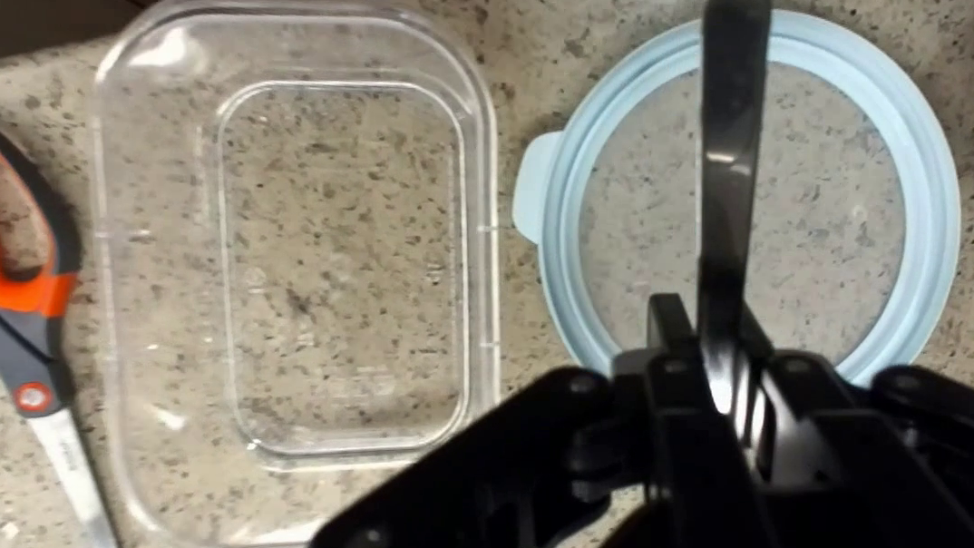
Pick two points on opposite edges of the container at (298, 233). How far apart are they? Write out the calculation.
Actual size ~ 15.8 cm
Edge pixels: (99, 280), (495, 273)
Size in pixels = sqrt((495 - 99)**2 + (280 - 273)**2) = 396 px
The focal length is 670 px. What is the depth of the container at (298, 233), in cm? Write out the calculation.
Distance from the camera = focal length * actual size / size in pixels = 670 * 15.8 / 396 = 26.7 cm
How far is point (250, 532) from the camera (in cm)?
28.7
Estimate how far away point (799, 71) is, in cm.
29.5
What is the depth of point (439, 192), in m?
0.283
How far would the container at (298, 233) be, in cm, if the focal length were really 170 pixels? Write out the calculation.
Distance from the camera = focal length * actual size / size in pixels = 170 * 15.8 / 396 = 6.8 cm
